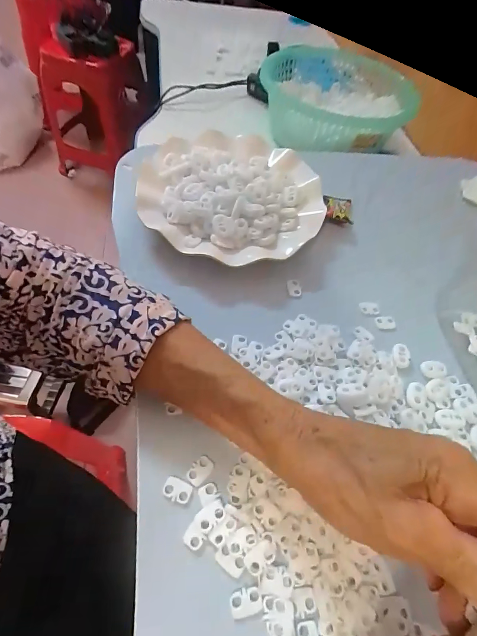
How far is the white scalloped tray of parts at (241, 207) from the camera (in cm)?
35.2
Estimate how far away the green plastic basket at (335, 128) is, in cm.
53.4
